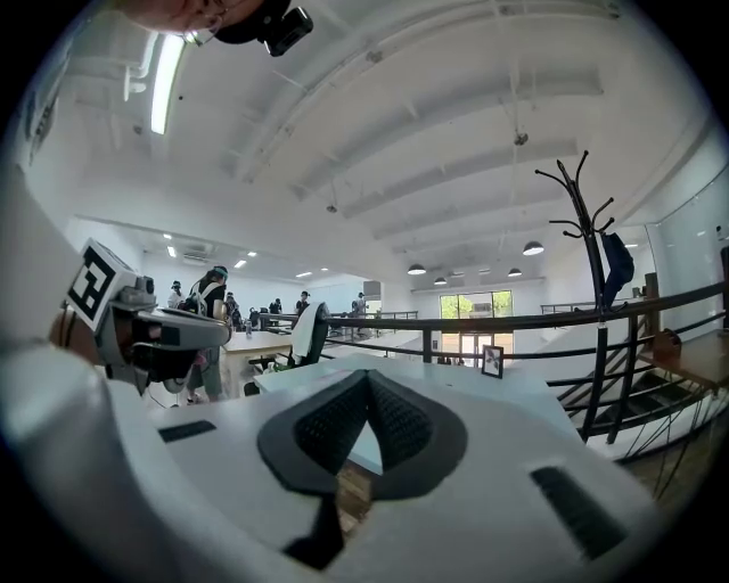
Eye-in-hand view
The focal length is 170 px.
[request] what is distance of the spot at pixel [494, 224] to the camera
In m, please. Just the number.
[reply] 3.99
[request] How far away does the spot at pixel [362, 158] sit from the point where this was shot (m)? Just the number.
[reply] 2.47
[request] Please verify whether the lens is less than 2 m from the spot at pixel [428, 202]. True or false?
[reply] false
